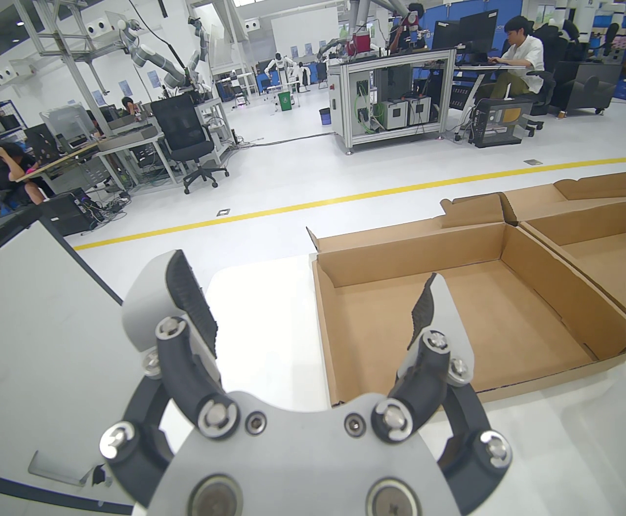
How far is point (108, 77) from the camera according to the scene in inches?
132.81

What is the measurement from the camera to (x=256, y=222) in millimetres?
2044

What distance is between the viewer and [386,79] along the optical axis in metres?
2.705

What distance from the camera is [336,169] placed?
261.5 cm

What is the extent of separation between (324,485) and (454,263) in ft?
1.381

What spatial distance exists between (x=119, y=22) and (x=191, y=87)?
1.018m

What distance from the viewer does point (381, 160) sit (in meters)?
2.596

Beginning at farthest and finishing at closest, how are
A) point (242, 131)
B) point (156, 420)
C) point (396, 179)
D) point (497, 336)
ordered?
point (242, 131)
point (396, 179)
point (497, 336)
point (156, 420)

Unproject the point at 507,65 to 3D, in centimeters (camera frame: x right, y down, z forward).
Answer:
(209.1, -202.8, 216.6)

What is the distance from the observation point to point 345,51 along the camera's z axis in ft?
8.926

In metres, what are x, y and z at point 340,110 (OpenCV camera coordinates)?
(0.422, -1.799, 2.733)

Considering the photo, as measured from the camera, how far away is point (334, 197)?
7.052ft

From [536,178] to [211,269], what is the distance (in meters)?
2.755

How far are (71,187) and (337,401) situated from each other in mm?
4022

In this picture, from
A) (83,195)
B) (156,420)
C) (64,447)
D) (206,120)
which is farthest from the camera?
(206,120)

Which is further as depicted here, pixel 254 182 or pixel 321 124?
pixel 321 124

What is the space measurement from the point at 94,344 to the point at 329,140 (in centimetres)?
361.5

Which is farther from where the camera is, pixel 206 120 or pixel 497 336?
pixel 206 120

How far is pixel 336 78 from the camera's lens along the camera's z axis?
260.2cm

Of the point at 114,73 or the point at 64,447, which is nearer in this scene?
the point at 64,447

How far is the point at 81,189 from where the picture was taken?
2585mm

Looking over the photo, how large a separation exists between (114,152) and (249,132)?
2.294m

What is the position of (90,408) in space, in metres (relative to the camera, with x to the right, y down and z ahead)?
(-0.380, 0.260, 0.382)
